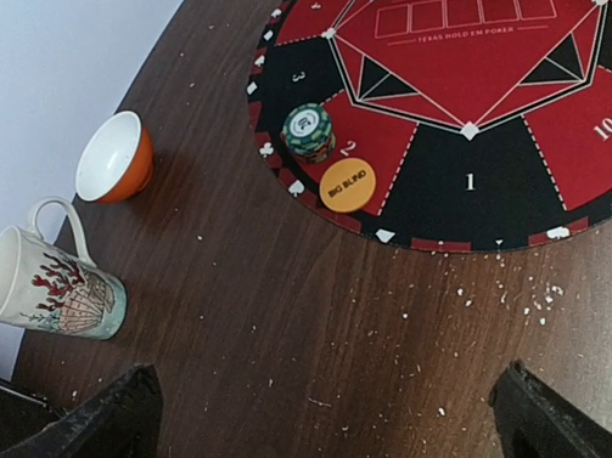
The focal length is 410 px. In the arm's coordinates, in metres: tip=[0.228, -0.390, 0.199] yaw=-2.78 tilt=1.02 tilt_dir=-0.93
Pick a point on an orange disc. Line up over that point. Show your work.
Orange disc: pixel (348, 185)
Where the gripper would land: (445, 392)
Offset right in the picture ~ -0.061 m
Offset up in the picture ~ 0.165 m
Picture right, in the arm's axes = (cos(yaw), sin(yaw)) = (cos(-2.78), sin(-2.78)) = (-0.935, -0.354)
Picture up, in the arm's axes = (-sin(yaw), cos(yaw)) = (0.354, -0.935)
Move = offset right * picture right + offset up * picture up = -0.061 * (-0.935, -0.354) + 0.165 * (0.354, -0.935) = (0.115, -0.133) m
Target = tip + move = (0.228, -0.390) + (0.115, -0.133) = (0.343, -0.523) m
Length of the move = sqrt(0.115**2 + (-0.133)**2) = 0.176 m
Lined up before the move (within 0.02 m)? 0.176 >= 0.02, so no
